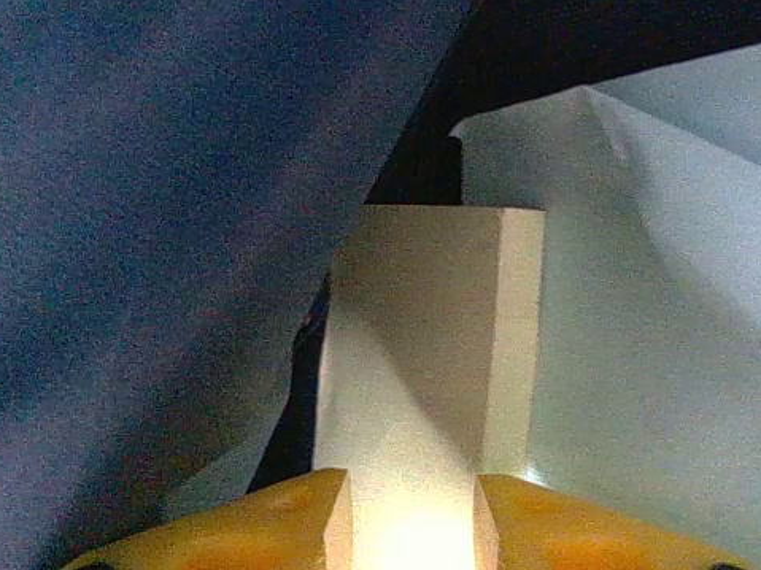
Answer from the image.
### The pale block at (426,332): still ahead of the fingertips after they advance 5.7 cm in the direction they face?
No.

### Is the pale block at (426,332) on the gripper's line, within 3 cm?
Yes.

